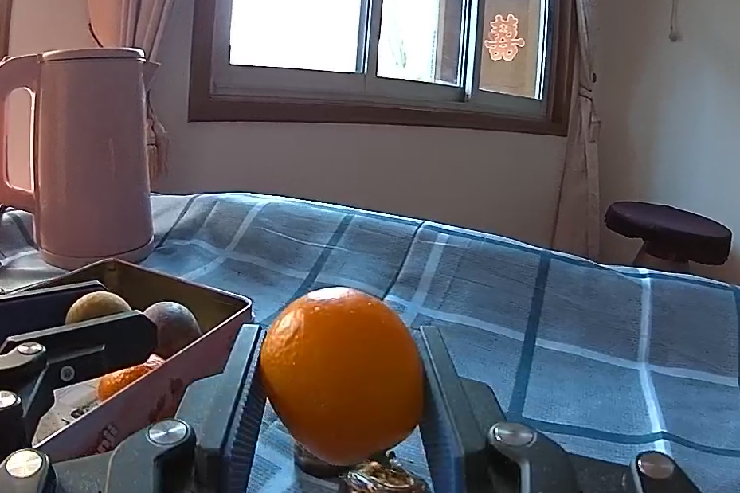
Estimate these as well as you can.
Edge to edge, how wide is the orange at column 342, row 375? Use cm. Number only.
3.3
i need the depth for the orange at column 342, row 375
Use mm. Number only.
92
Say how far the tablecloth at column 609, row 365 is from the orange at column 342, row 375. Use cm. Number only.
34.2
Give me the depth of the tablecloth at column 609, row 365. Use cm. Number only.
33.8
